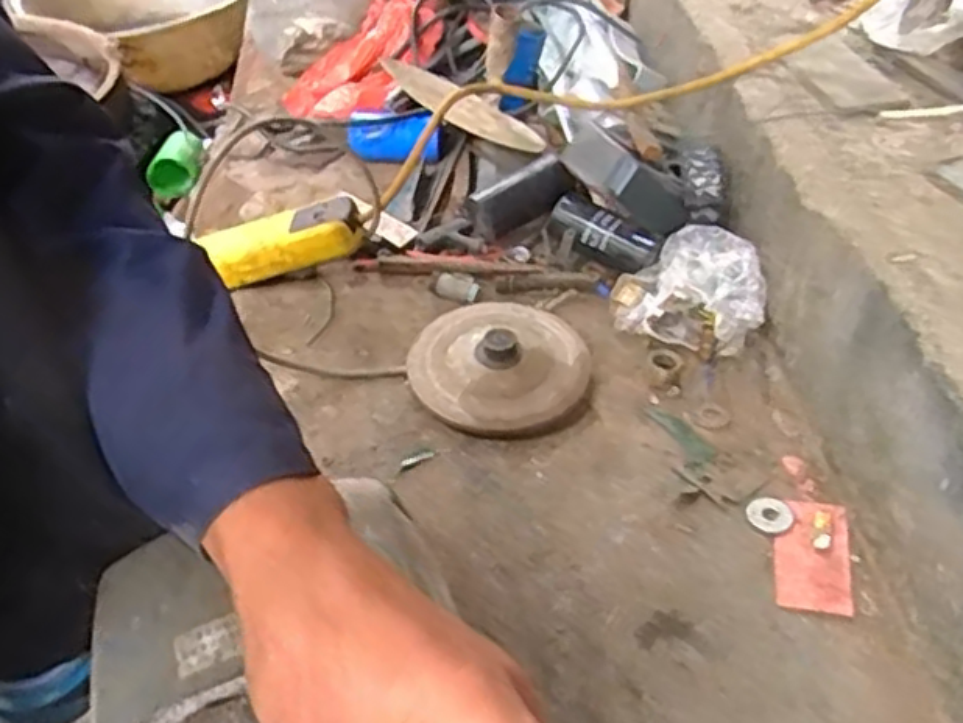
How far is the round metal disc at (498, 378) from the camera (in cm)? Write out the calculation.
Opposite edges: (405, 369), (593, 369)
Real size: about 15.0 cm
Apparent size = 593 - 405 = 188 px
Focal length: about 910 px
Depth = focal length * real size / apparent size = 910 * 15.0 / 188 = 72.6 cm
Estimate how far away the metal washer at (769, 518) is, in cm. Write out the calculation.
Opposite edges: (745, 516), (794, 516)
Real size: about 3.4 cm
Apparent size = 794 - 745 = 49 px
Depth = focal length * real size / apparent size = 910 * 3.4 / 49 = 63.1 cm
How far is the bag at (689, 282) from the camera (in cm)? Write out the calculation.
Opposite edges: (613, 294), (766, 293)
Real size: about 12.8 cm
Apparent size = sqrt((766 - 613)^2 + (294 - 293)^2) = 153 px
Depth = focal length * real size / apparent size = 910 * 12.8 / 153 = 76.1 cm
